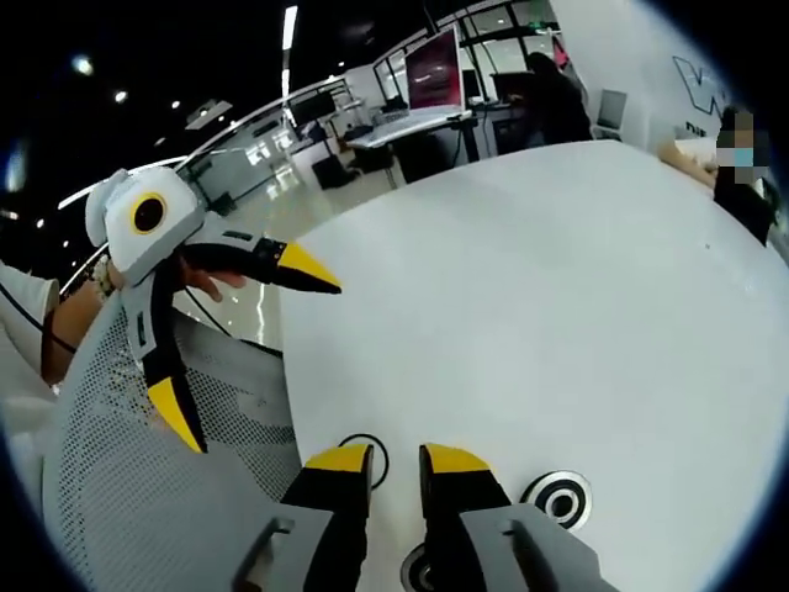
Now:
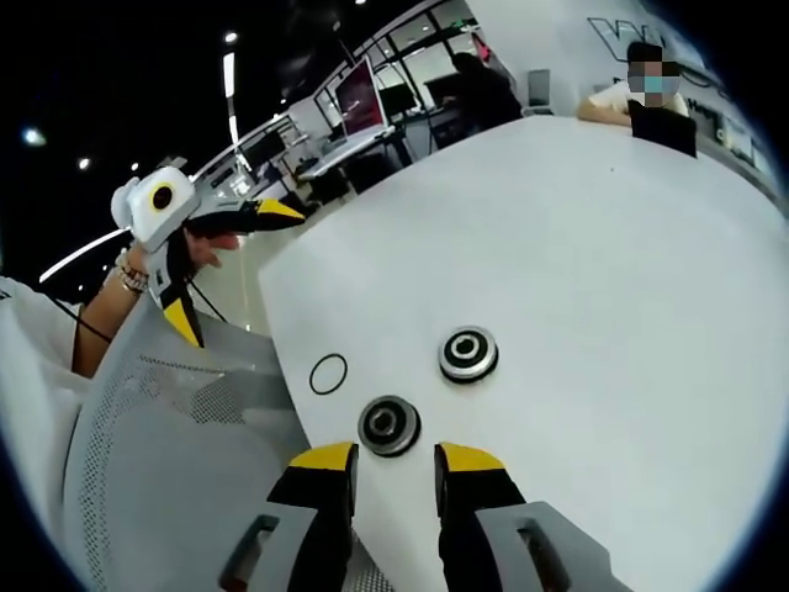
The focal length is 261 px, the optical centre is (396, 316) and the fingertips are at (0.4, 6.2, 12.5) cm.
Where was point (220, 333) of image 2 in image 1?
[215, 352]
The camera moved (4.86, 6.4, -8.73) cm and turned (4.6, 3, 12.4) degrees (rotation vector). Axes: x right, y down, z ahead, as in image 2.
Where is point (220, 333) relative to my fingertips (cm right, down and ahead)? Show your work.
In image 1: (215, 352)
Lens distortion: too large to triangulate
Depth ≈ 27.1 cm
Right of the camera ≈ -21.9 cm
Down from the camera ≈ 2.1 cm
Offset = (right, down, depth) − fingertips = (-21.9, 2.1, 27.1) − (0.4, 6.2, 12.5) = (-22.3, -4.1, 14.6) cm
Would the fingertips close on that exact spot? no
